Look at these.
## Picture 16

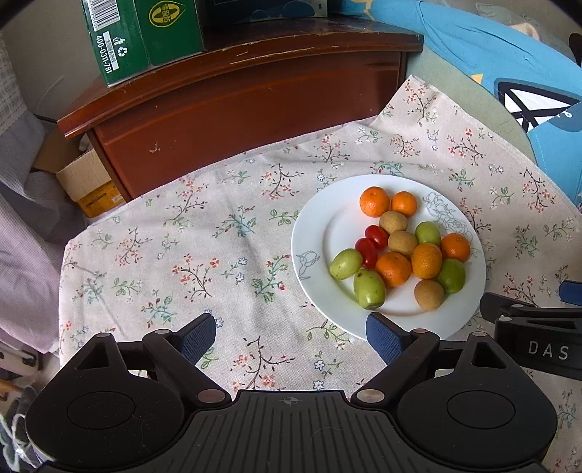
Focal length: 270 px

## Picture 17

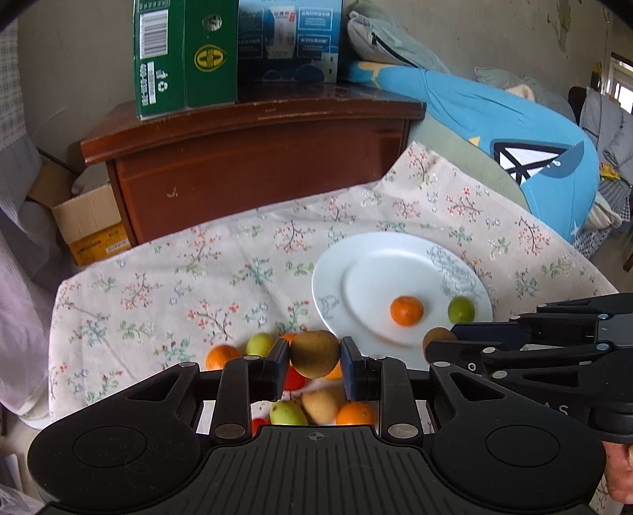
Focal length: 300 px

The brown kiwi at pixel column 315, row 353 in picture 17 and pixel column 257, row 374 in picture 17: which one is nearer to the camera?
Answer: Pixel column 257, row 374 in picture 17.
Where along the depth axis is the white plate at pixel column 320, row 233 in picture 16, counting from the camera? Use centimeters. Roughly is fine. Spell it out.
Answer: Twenty-seven centimetres.
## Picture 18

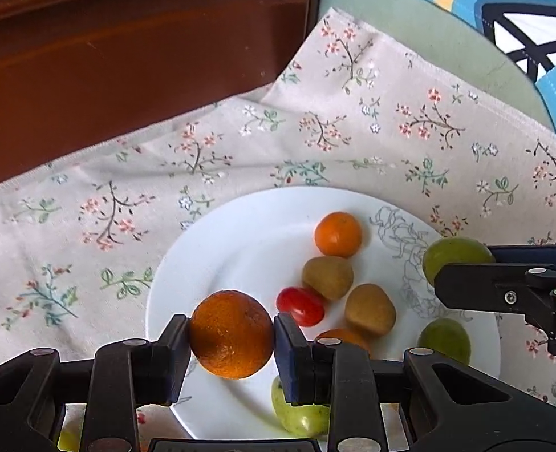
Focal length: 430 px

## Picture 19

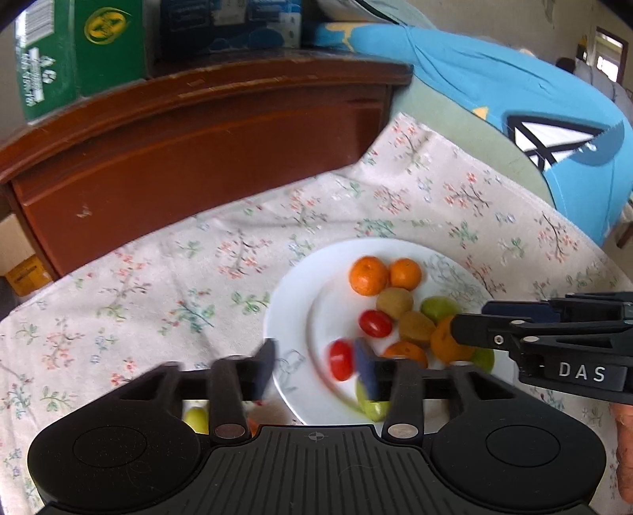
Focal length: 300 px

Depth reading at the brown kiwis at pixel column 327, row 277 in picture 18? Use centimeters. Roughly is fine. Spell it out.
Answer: Twenty-three centimetres.
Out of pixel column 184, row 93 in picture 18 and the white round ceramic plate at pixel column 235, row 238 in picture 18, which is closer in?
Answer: The white round ceramic plate at pixel column 235, row 238 in picture 18.
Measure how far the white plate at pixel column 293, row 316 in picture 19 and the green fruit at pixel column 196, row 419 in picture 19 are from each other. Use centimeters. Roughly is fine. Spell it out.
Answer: Ten centimetres.
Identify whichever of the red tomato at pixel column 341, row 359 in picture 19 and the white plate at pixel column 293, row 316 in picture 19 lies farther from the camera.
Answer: The white plate.
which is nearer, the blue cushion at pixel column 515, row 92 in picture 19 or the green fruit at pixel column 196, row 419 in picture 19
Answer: The green fruit.
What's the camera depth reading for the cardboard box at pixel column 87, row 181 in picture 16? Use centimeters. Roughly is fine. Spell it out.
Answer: Thirty-seven centimetres.
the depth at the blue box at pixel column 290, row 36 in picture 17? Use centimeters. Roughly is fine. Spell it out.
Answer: Forty-three centimetres.
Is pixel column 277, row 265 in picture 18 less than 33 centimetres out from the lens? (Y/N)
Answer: Y.
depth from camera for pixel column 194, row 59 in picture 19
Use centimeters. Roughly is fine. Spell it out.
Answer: Twenty-eight centimetres.
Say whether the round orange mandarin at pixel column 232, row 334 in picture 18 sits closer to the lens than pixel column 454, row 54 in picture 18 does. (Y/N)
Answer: Y.
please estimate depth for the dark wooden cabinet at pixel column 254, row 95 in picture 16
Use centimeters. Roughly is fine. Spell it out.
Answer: Twenty-nine centimetres.
